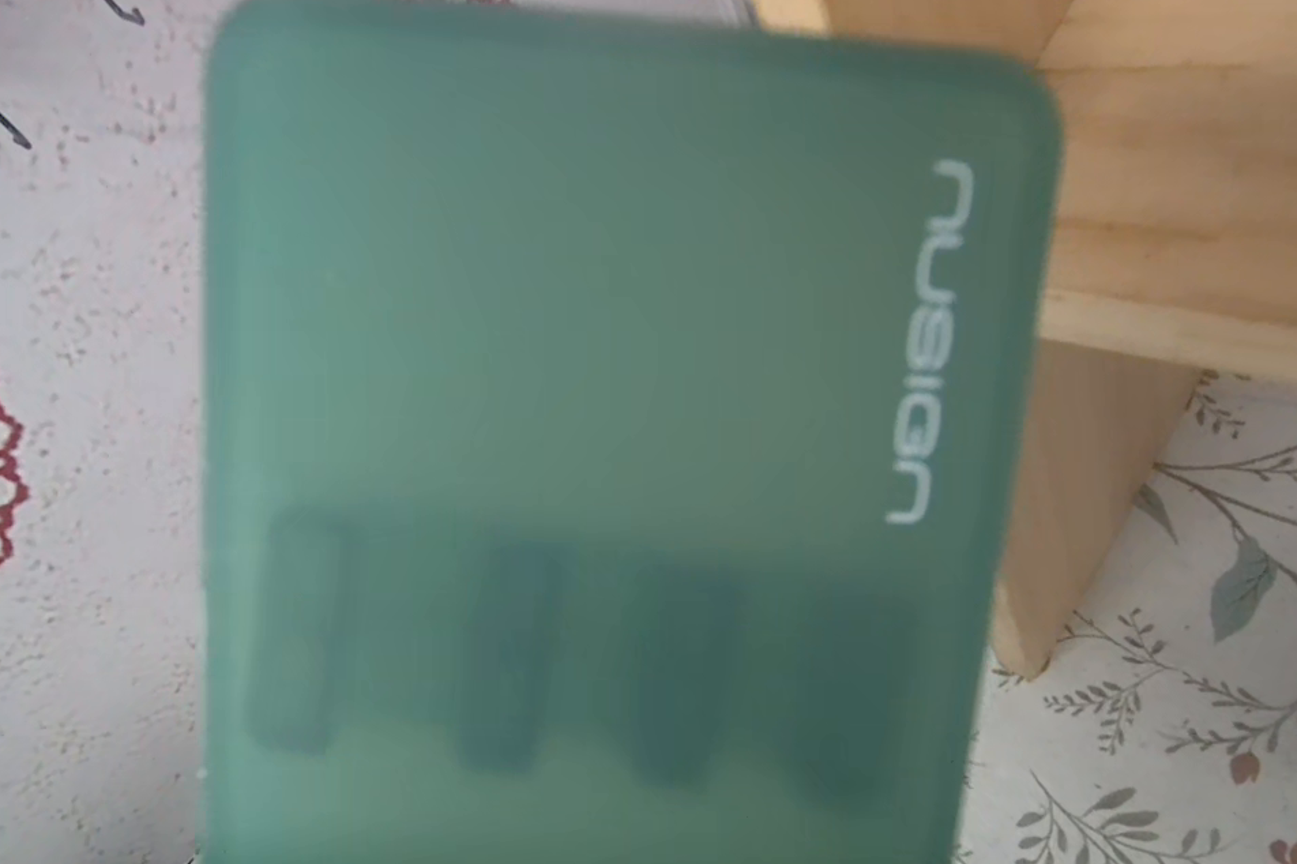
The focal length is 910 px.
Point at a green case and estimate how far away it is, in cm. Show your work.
Pixel: (620, 284)
Edge pixels: (207, 694), (971, 711)
Apparent span = sqrt((971 - 207)^2 + (711 - 694)^2) = 764 px
Physical span: about 7.3 cm
Distance from the camera = focal length * physical span / apparent span = 910 * 7.3 / 764 = 8.7 cm
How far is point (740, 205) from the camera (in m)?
0.079
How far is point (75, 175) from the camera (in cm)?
44.6
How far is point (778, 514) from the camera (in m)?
0.084
